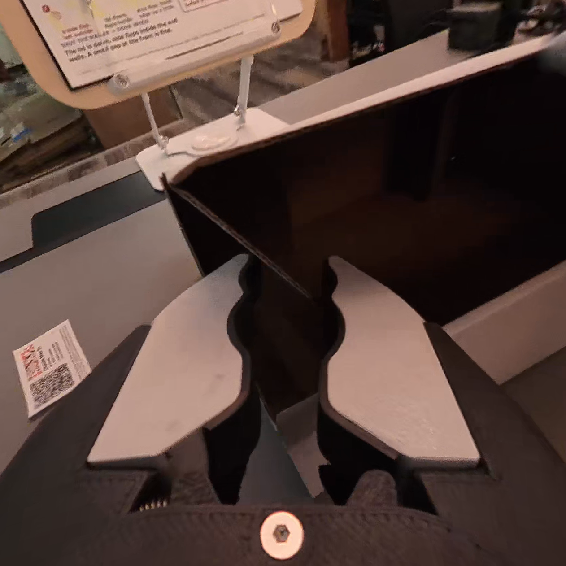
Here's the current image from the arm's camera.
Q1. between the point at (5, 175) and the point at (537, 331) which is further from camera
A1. the point at (5, 175)

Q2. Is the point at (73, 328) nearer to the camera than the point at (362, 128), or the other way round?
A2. the point at (362, 128)

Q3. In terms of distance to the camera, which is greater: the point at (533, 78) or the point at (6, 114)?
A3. the point at (6, 114)

